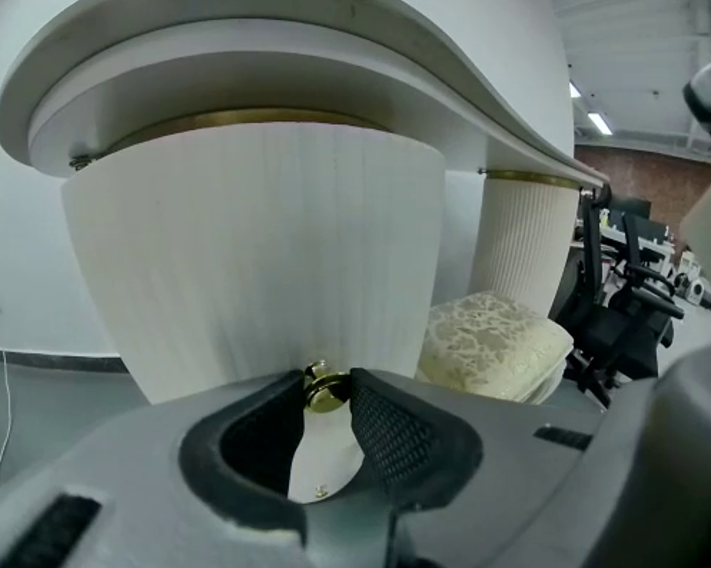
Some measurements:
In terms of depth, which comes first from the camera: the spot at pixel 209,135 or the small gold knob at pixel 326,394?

the spot at pixel 209,135

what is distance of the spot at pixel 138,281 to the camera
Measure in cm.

6.3 centimetres

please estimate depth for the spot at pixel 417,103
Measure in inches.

4.7 inches

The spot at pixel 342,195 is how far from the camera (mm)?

86 millimetres

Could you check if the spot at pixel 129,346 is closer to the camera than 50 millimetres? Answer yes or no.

no

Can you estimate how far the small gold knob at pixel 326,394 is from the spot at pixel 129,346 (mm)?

109 millimetres

